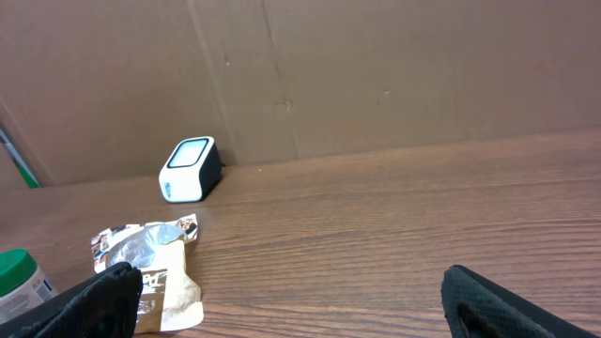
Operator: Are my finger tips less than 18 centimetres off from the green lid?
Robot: no
